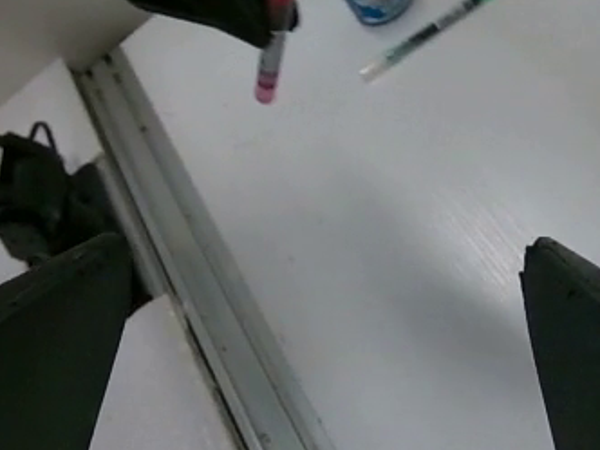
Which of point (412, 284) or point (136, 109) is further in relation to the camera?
point (136, 109)

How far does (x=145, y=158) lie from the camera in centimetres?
75.2

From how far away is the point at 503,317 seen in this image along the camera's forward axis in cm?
49.9

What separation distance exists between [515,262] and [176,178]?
0.355m

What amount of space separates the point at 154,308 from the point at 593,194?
0.384 meters

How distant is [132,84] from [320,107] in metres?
0.266

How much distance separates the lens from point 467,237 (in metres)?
0.536

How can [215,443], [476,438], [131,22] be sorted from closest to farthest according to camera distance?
[476,438], [215,443], [131,22]

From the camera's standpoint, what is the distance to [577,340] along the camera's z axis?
11.1 centimetres

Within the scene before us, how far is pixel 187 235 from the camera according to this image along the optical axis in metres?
0.677

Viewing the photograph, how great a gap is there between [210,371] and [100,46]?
0.488 meters

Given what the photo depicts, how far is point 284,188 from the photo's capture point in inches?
25.33

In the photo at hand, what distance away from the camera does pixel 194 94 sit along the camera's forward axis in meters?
0.756

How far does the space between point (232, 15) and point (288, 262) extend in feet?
1.155

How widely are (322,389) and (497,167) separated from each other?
0.217 m

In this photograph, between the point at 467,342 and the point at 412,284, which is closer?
the point at 467,342

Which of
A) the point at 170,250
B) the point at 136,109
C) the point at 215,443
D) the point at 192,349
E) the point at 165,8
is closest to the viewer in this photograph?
the point at 165,8

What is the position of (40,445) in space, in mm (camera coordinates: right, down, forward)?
(-39, 33, 114)

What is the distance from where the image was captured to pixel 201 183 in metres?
0.697

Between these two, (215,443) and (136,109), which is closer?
(215,443)

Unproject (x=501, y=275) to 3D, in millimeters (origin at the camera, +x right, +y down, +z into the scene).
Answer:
(146, 36, 511)

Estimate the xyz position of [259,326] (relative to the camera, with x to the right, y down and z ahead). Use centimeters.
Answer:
(-3.2, 8.2, 59.8)

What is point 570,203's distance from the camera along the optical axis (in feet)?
1.662
